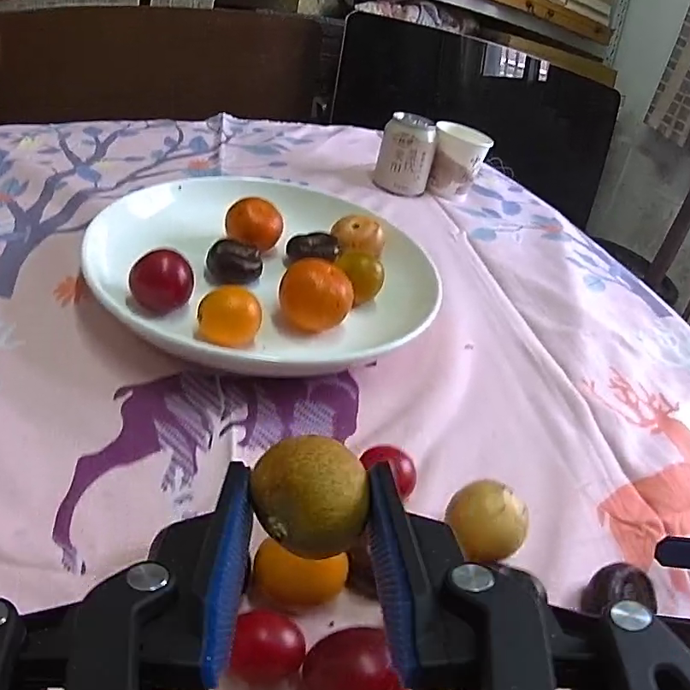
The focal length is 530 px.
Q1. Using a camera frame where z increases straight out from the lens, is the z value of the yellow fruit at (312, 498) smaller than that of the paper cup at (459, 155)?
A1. yes

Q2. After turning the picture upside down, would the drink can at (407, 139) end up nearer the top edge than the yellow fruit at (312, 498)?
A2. no

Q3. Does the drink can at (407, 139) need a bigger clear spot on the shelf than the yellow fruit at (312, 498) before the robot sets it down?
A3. yes

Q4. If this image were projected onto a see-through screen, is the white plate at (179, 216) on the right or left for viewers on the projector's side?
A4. left

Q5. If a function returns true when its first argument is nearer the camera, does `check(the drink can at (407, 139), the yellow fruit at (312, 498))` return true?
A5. no

